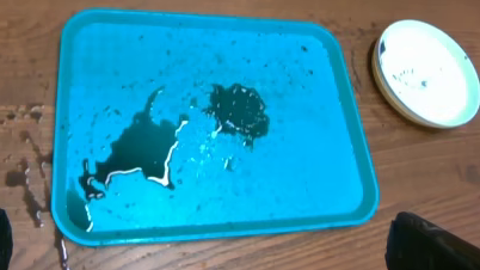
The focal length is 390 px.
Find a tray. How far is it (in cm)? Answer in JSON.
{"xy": [213, 146], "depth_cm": 49.8}
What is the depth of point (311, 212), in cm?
49.5
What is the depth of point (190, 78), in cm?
53.1
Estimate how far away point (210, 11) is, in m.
0.593
